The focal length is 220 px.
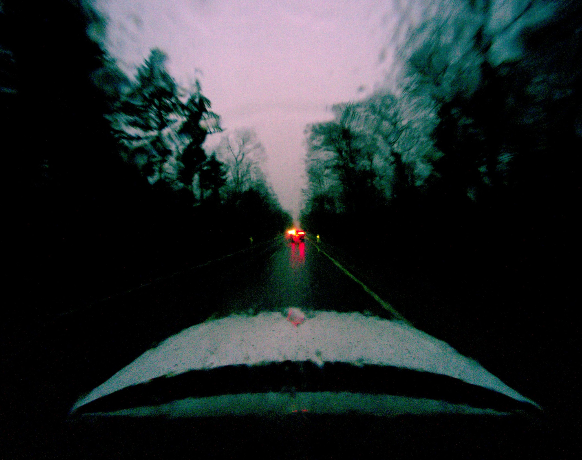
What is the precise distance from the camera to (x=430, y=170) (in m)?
13.6

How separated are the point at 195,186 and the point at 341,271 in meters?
21.9

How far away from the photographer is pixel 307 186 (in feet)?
116

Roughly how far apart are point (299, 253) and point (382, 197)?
12.5 m

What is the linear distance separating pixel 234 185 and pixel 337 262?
37022 mm

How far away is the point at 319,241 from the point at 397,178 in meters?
11.3

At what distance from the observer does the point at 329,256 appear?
1239cm

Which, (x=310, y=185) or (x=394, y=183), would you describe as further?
(x=310, y=185)

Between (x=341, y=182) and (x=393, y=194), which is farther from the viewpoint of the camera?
(x=341, y=182)

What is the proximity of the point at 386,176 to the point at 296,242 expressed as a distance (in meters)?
14.4

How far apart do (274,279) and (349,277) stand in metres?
2.53

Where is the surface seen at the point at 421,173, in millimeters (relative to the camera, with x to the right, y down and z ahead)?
(8576, -3718, 14729)

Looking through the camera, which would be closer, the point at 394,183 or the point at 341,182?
the point at 394,183

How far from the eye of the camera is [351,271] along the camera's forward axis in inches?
315

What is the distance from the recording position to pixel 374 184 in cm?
2370

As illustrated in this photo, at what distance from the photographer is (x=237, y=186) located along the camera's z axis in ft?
142

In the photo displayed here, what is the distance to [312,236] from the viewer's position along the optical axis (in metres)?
27.1

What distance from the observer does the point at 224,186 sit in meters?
32.4

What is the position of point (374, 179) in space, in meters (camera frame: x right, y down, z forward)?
(8.70, -5.33, 23.83)

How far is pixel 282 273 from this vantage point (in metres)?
7.73

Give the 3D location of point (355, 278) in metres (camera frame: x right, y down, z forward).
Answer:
(1.91, 1.56, 6.92)
